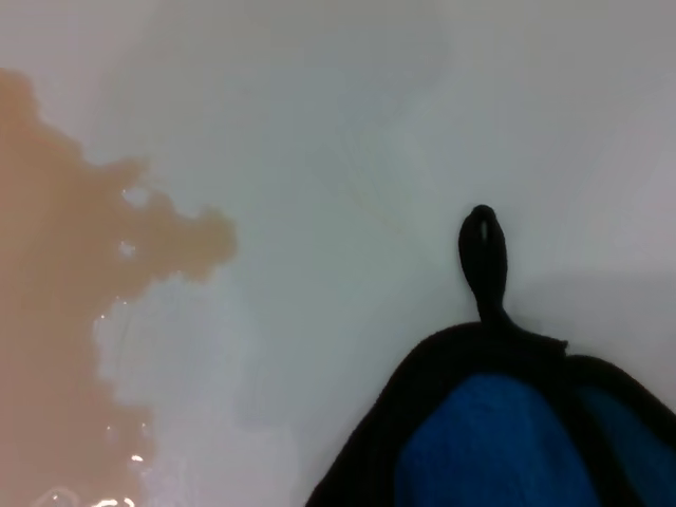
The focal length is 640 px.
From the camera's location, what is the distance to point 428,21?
8.93 inches

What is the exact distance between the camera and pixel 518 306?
7.76 inches

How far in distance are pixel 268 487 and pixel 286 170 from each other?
0.321 feet

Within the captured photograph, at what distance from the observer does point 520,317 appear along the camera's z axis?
19.6 cm

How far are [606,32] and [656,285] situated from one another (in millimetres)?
92

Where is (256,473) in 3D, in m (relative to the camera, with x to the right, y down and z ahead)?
(-0.025, 0.062, 0.183)

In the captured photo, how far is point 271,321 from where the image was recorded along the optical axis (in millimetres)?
195

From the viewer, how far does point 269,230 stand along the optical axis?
0.204 metres

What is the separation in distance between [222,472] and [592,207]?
140 mm

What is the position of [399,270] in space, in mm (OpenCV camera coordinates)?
(17, 5, 200)

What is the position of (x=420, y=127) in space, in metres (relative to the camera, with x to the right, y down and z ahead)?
(0.025, -0.043, 0.215)

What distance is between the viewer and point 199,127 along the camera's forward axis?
0.703ft

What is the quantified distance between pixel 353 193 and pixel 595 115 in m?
0.087

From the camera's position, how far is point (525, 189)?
8.20 inches

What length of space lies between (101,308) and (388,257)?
0.292ft

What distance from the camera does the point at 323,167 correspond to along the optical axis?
0.692 ft

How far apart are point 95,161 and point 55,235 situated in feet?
0.089

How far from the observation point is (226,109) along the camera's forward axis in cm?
21.6
